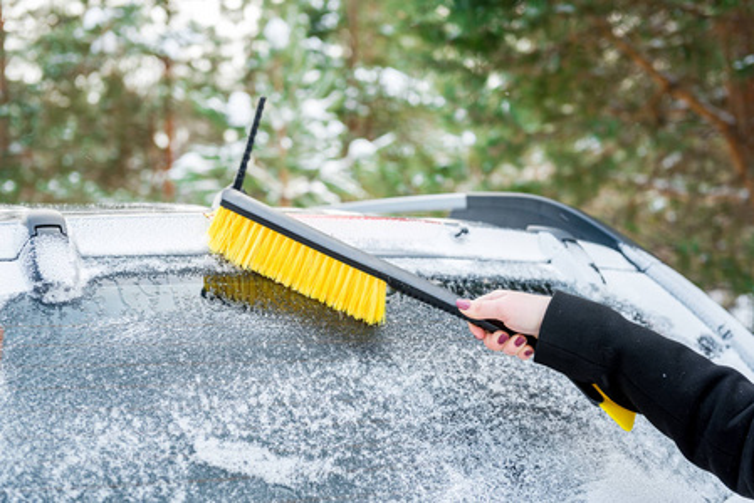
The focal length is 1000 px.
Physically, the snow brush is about two feet in length.
